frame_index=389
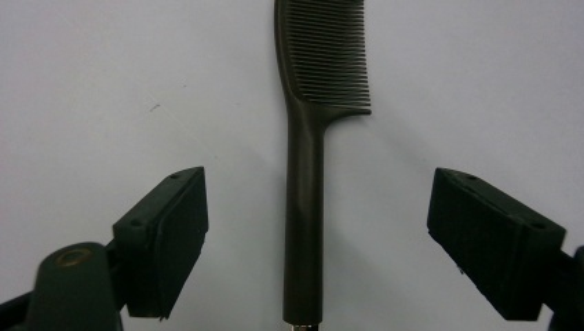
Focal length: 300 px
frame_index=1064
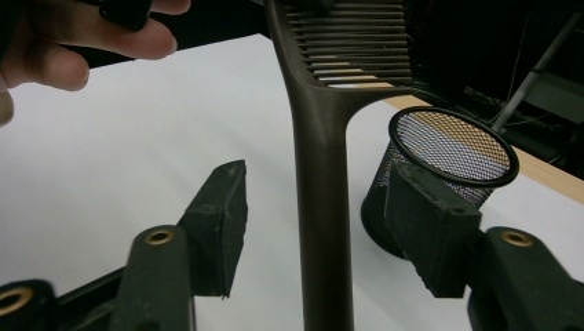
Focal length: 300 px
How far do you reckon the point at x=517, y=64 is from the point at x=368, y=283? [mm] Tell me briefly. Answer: Approximately 1748 millimeters.
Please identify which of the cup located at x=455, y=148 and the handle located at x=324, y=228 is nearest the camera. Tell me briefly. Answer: Should be the handle.
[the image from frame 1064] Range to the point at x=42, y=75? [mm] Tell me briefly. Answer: 120 millimeters, roughly.
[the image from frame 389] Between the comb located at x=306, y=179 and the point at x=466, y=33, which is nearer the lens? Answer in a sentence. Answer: That's the comb located at x=306, y=179.
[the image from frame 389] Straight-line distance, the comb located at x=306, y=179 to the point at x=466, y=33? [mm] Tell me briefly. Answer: Looks like 133 millimeters.
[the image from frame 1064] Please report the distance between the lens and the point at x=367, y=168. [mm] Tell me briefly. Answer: Roughly 329 millimeters from the viewpoint.
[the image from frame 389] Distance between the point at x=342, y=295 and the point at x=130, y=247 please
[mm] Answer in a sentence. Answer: They're about 122 millimeters apart.
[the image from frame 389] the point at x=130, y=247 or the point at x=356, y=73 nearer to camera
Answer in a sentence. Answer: The closer one is the point at x=130, y=247.
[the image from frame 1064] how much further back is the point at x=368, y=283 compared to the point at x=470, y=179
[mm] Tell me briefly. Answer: by 47 millimeters
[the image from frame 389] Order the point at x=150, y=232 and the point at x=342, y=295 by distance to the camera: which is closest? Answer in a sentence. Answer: The closer one is the point at x=150, y=232.
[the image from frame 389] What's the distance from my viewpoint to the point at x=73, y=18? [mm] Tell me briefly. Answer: Roughly 158 millimeters.
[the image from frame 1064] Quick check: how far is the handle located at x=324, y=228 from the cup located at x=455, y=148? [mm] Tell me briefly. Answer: Roughly 196 millimeters.
